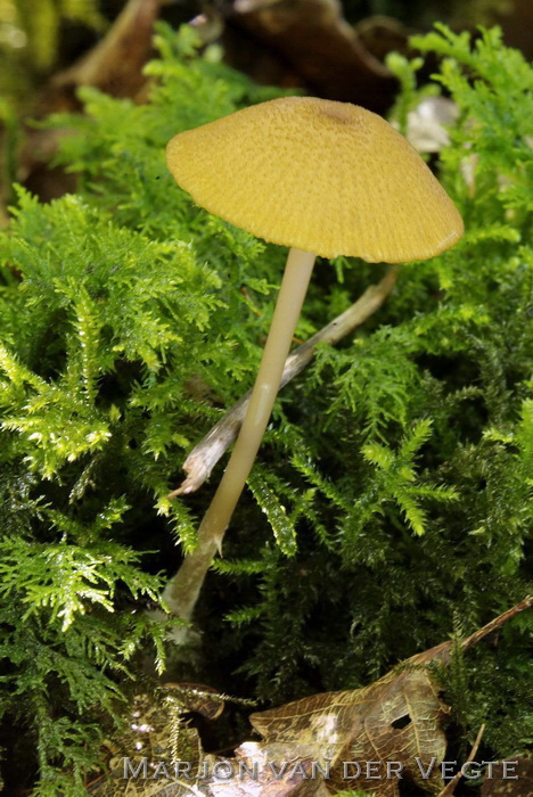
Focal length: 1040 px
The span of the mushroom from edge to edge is 1.2 inches.
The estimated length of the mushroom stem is 1.7 inches.
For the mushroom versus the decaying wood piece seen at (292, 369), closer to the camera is the mushroom.
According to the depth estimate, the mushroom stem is 4.7 inches from the camera.
